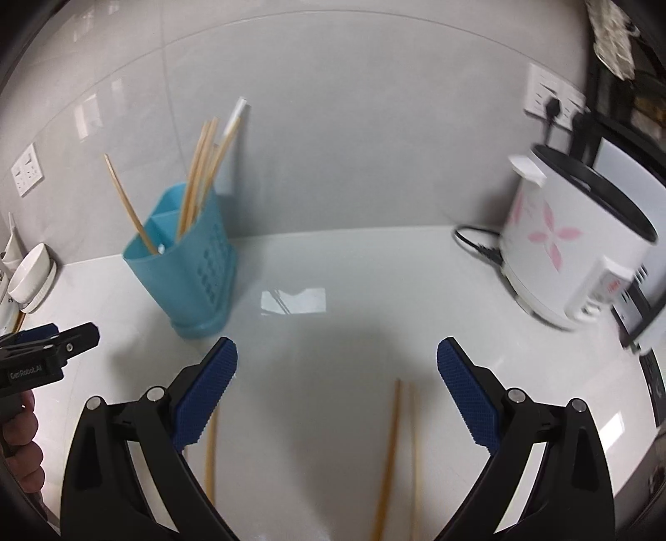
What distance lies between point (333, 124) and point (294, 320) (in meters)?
0.25

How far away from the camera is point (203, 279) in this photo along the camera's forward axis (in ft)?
0.81

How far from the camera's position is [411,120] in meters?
0.29

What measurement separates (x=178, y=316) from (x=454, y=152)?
429 millimetres

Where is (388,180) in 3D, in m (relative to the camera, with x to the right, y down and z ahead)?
(0.073, -0.134, 0.358)

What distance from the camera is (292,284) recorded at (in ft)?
1.11

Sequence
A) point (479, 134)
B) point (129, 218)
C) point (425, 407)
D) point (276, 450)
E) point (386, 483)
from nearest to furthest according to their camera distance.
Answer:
point (386, 483)
point (276, 450)
point (425, 407)
point (479, 134)
point (129, 218)

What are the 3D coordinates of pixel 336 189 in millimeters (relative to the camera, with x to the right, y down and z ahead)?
(-4, -119, 363)

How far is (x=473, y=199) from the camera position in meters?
0.39

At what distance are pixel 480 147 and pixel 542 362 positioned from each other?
322mm

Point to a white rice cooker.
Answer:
(575, 250)

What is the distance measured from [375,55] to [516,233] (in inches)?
11.45

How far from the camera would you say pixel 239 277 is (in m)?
0.35

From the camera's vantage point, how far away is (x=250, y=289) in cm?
33.1

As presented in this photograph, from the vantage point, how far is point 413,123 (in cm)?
29.6

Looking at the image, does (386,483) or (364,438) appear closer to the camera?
(386,483)

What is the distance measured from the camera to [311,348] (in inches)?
10.73

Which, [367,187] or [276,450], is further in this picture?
[367,187]
